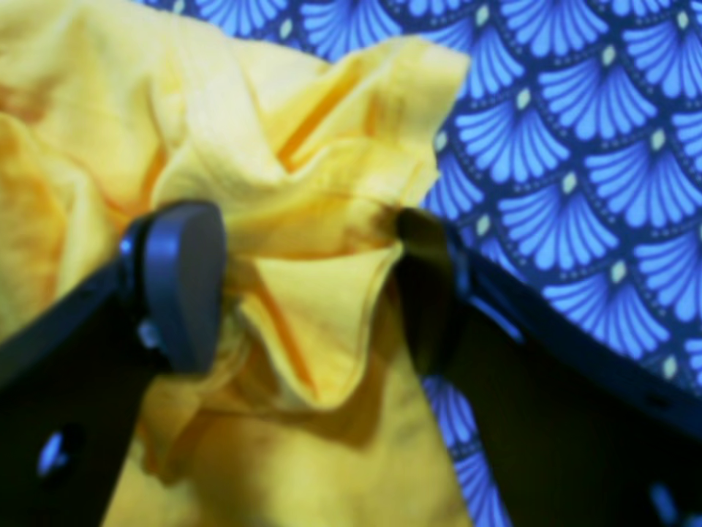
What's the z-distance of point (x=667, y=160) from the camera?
roughly 0.127 m

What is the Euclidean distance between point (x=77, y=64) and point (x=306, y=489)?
roughly 0.117 m

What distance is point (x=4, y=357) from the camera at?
roughly 0.055 m

